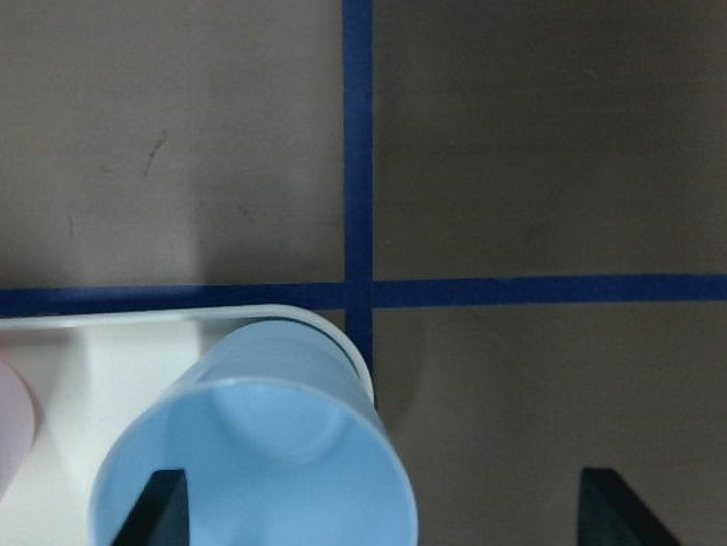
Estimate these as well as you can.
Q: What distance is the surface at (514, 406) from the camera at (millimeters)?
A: 242 millimeters
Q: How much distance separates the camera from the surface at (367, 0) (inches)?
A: 8.2 inches
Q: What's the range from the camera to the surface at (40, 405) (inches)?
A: 9.0 inches
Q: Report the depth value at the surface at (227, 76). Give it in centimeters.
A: 21.0 centimeters
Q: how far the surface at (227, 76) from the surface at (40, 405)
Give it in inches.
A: 5.3 inches
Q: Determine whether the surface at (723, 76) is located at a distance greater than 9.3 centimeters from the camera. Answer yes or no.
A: yes
